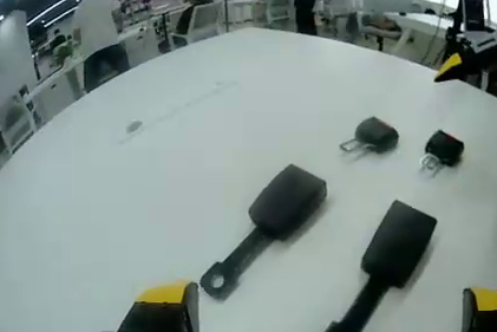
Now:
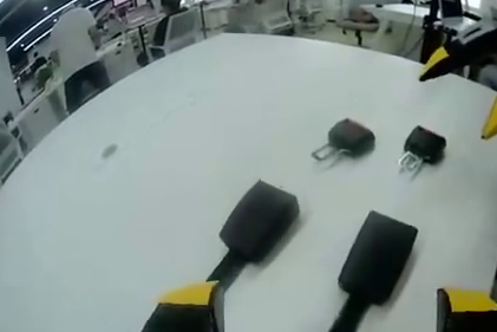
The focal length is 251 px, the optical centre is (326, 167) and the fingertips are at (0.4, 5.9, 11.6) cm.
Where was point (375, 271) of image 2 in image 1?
[396, 256]
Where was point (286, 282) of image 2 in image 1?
[310, 260]
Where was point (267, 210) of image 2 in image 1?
[298, 192]
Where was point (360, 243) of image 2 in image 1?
[383, 229]
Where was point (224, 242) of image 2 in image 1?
[252, 219]
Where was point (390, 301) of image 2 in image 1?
[408, 284]
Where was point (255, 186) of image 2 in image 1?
[286, 168]
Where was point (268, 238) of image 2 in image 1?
[296, 217]
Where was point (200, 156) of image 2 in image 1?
[228, 140]
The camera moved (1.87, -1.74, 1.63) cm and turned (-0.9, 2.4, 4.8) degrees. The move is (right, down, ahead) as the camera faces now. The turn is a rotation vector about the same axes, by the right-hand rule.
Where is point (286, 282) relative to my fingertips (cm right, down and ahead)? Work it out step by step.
Same point in image 1: (310, 260)
Lens distortion: too large to triangulate
Estimated depth ≈ 19.5 cm
Right of the camera ≈ -3.4 cm
Down from the camera ≈ 9.8 cm
Offset = (right, down, depth) − fingertips = (-3.4, 9.8, 19.5) − (0.4, 5.9, 11.6) = (-3.8, 3.9, 7.9) cm
Between the fingers? no
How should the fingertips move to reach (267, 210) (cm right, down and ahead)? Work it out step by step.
Same point in image 1: (298, 192)
Lens distortion: too large to triangulate
Estimated depth ≈ 22.2 cm
Right of the camera ≈ -5.4 cm
Down from the camera ≈ 4.0 cm
Offset = (right, down, depth) − fingertips = (-5.4, 4.0, 22.2) − (0.4, 5.9, 11.6) = (-5.8, -1.9, 10.6) cm
Between the fingers? no
